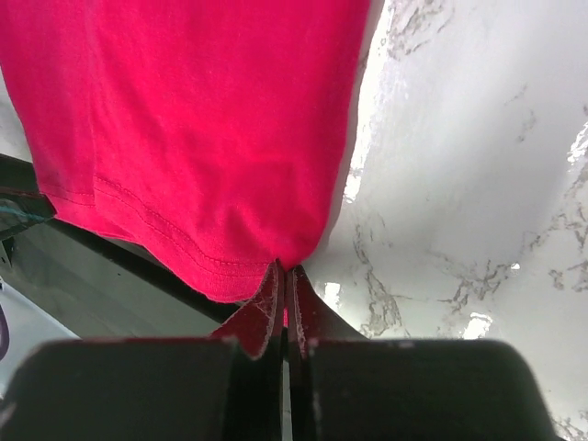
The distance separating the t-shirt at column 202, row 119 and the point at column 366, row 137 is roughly 6 cm.
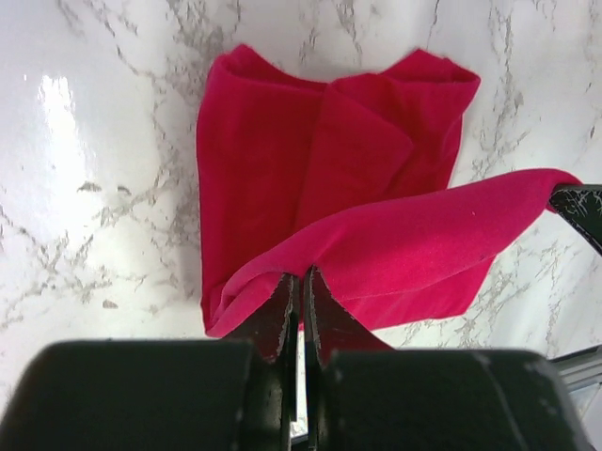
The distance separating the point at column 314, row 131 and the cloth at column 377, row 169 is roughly 6 cm.
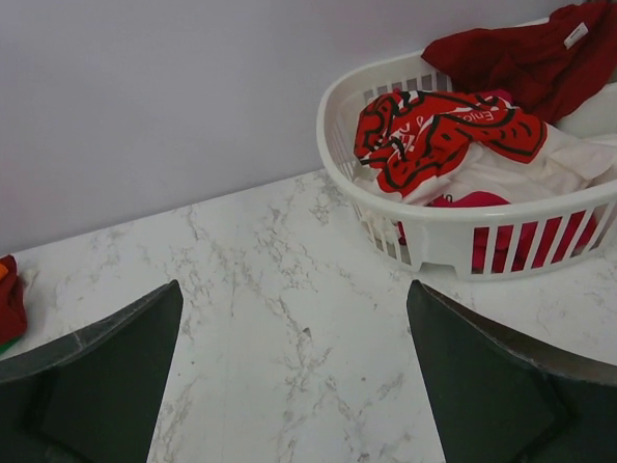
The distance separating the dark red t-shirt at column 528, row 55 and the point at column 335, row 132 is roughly 27 cm.
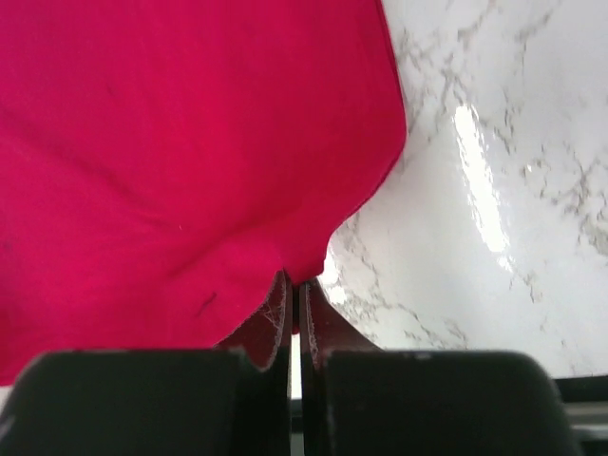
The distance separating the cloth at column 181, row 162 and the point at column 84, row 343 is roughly 21 cm.
